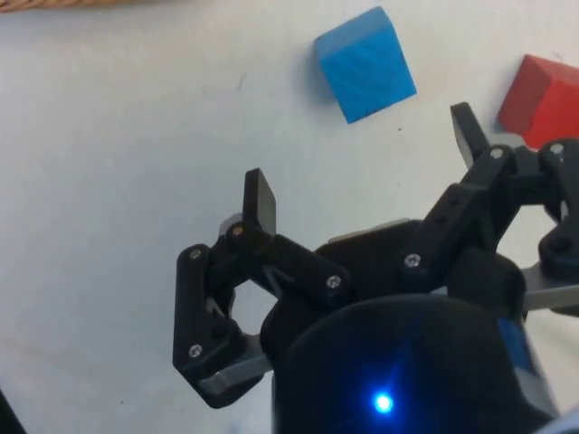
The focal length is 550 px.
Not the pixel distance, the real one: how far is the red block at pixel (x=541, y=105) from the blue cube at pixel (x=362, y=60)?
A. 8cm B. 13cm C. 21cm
B
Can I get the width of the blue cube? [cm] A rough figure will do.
5cm
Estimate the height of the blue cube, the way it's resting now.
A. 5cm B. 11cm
A
